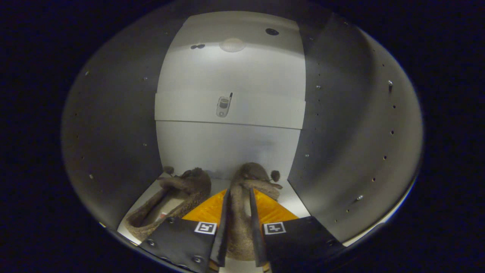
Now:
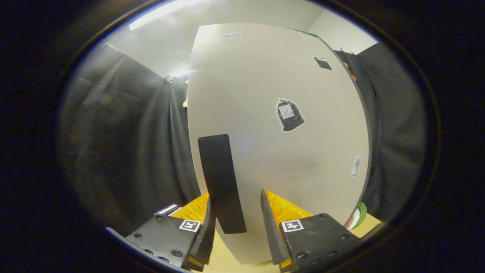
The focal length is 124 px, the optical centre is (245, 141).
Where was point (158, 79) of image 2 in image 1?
out of view
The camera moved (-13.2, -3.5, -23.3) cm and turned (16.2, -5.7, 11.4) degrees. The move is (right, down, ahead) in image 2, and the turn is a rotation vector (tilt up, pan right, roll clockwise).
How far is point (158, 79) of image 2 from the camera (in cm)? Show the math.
Same point in image 1: out of view, so can't triangulate
Depth ≈ 69.9 cm
